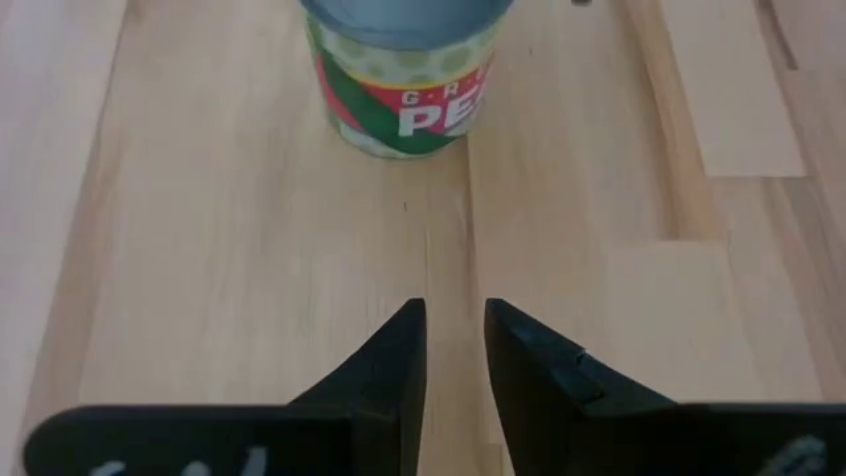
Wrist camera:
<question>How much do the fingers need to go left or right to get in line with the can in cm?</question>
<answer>left: 1.6 centimeters</answer>
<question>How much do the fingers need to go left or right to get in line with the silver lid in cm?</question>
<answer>left: 1.9 centimeters</answer>
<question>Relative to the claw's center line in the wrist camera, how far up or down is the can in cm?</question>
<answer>up: 6.3 centimeters</answer>
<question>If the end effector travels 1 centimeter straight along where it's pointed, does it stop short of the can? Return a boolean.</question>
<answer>true</answer>
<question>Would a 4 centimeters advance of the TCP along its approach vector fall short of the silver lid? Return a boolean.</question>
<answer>false</answer>
